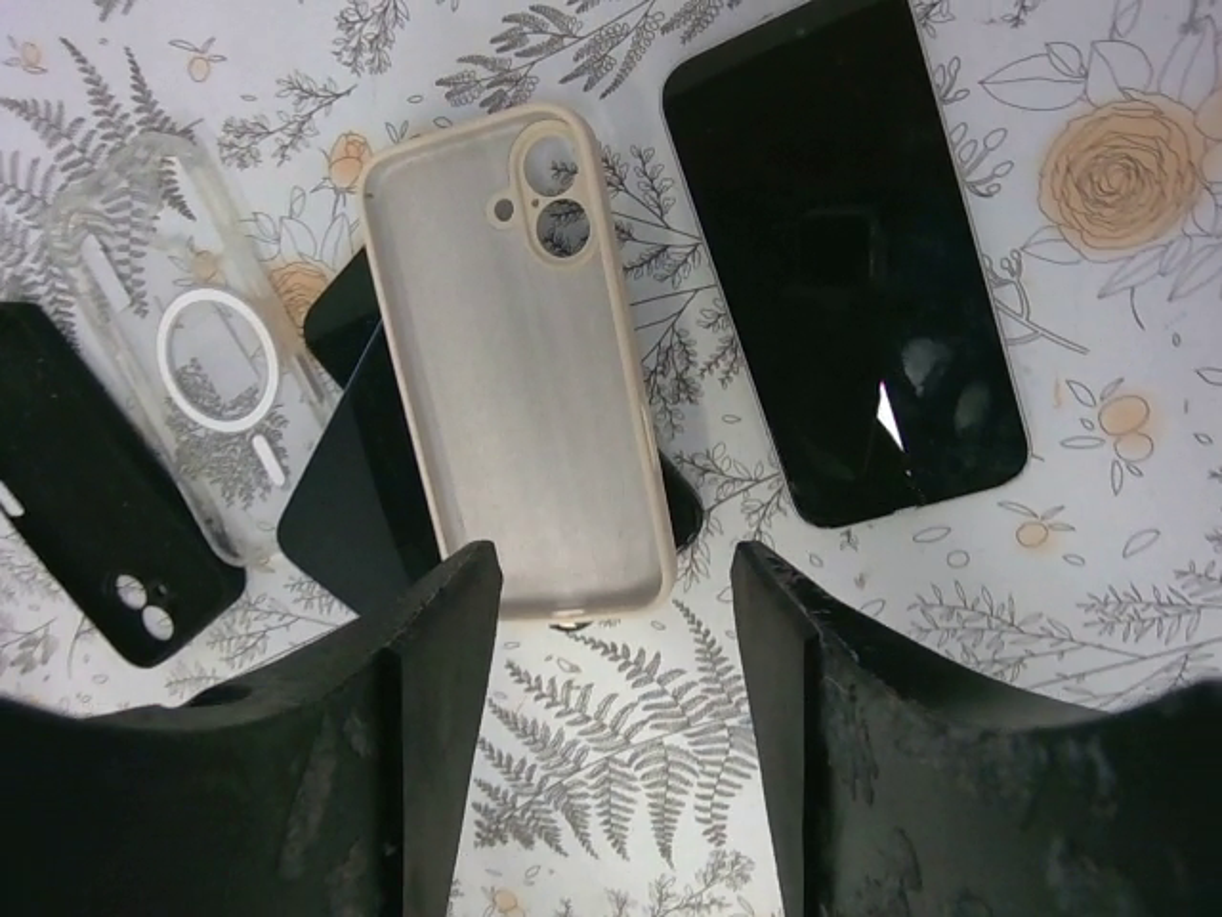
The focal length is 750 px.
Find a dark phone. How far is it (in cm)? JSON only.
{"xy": [825, 190], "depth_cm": 21.0}
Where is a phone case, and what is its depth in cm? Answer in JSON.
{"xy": [503, 300], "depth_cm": 22.6}
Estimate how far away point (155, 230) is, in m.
0.278
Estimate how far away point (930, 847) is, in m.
0.059
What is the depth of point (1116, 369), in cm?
21.1
